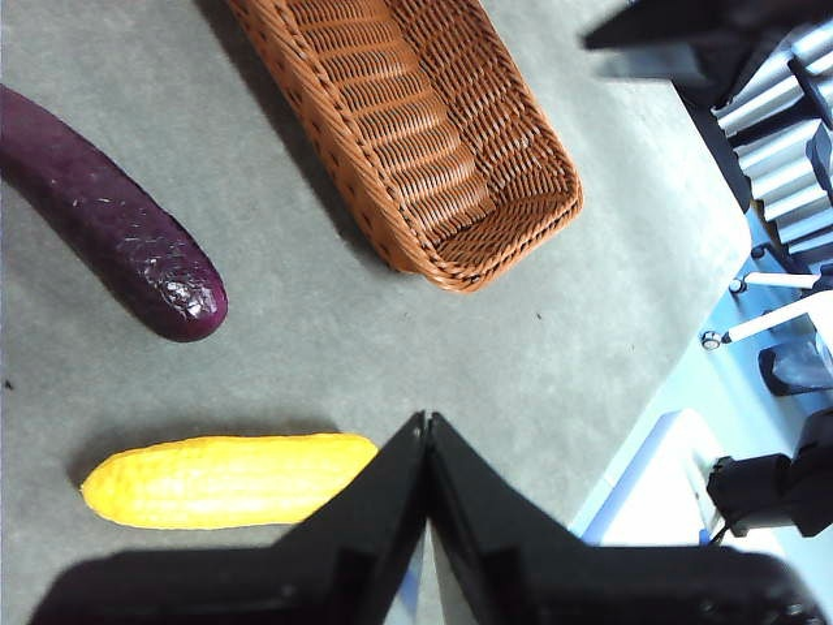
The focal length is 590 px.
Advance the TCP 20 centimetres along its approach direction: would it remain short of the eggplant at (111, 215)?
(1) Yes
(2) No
2

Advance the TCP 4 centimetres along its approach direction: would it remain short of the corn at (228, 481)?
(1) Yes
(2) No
1

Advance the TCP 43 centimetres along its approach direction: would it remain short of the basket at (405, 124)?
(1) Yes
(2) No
2

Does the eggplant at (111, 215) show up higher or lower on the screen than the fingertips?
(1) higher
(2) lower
1

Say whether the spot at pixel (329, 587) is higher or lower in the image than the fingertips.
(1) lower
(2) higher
1

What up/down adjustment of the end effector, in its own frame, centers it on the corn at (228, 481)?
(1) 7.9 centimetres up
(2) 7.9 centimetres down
2

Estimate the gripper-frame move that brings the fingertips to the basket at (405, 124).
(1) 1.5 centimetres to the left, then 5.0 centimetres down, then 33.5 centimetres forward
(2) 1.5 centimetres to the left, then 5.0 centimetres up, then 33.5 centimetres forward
2

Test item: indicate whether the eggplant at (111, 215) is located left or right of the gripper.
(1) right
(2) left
2

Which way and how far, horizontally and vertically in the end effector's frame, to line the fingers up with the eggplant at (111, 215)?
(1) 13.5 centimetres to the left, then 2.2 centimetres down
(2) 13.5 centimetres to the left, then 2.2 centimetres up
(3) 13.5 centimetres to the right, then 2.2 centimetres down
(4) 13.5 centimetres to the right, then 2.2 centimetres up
2

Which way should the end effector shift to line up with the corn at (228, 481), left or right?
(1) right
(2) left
2

